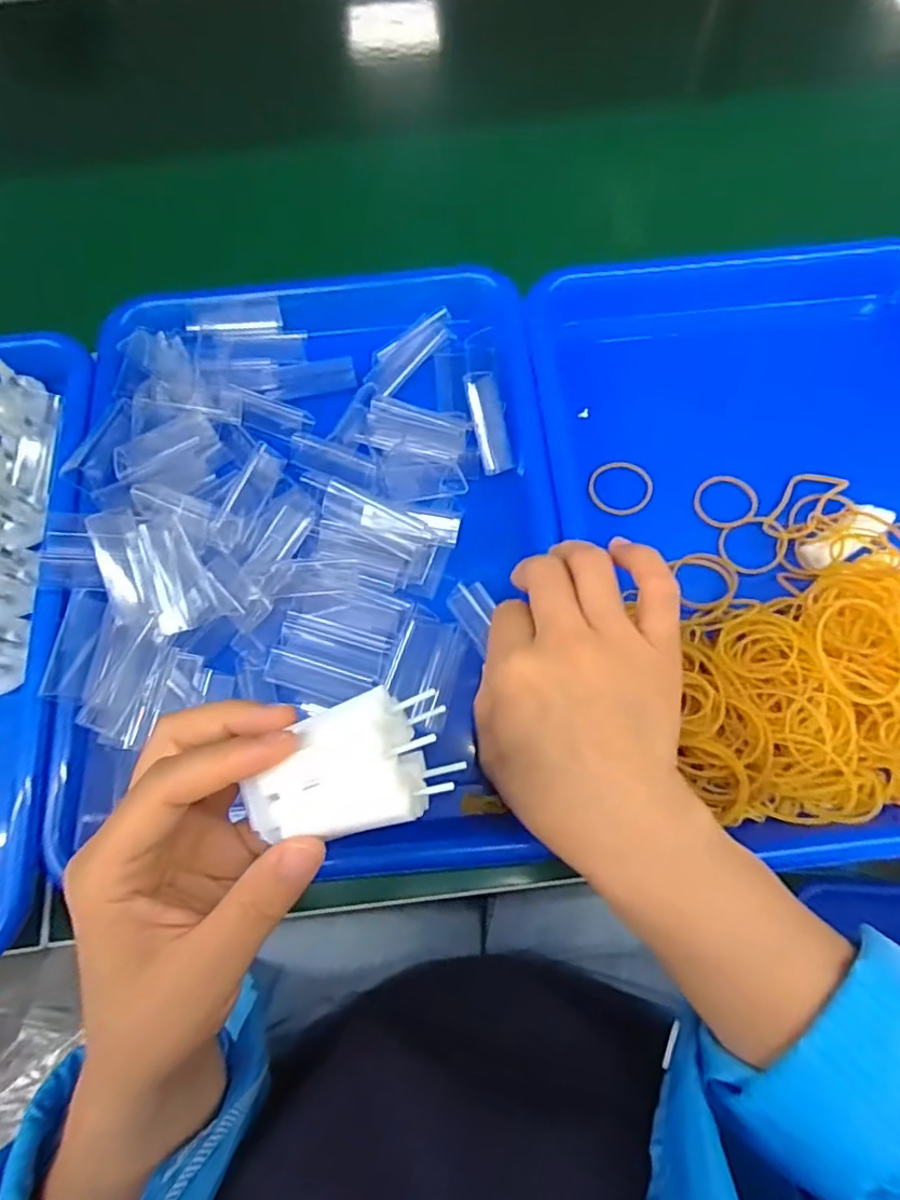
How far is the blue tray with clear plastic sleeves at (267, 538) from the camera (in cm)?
33.3
